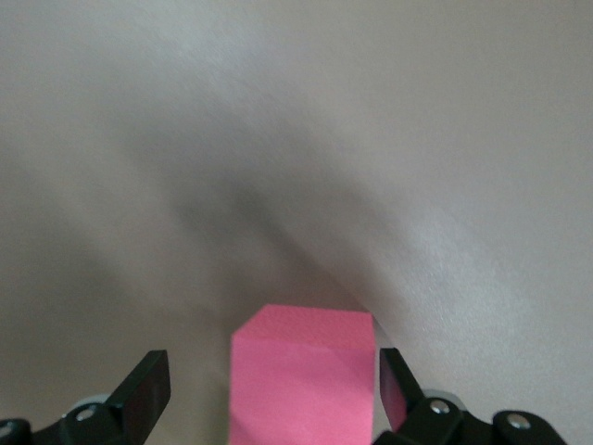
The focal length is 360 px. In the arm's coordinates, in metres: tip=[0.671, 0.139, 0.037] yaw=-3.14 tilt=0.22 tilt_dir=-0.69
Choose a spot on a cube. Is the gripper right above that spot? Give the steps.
Cube: at (301, 380)
Going straight down, the gripper lands at: (275, 354)
Offset right in the picture ≈ 0.015 m
Offset up in the picture ≈ -0.004 m
Picture right, in the arm's axes = (cos(yaw), sin(yaw)) = (cos(-3.14), sin(-3.14)) = (-1.000, -0.002)
Picture up, in the arm's axes = (-sin(yaw), cos(yaw)) = (0.002, -1.000)
Move = offset right × picture right + offset up × picture up = 0.015 × (-1.000, -0.002) + (-0.004) × (0.002, -1.000) = (-0.015, 0.004) m
Target = tip + move = (0.671, 0.139) + (-0.015, 0.004) = (0.656, 0.143) m
Distance to move = √((-0.015)² + 0.004²) = 0.016 m
Lined up (within 0.02 m)? 0.016 < 0.02, so yes
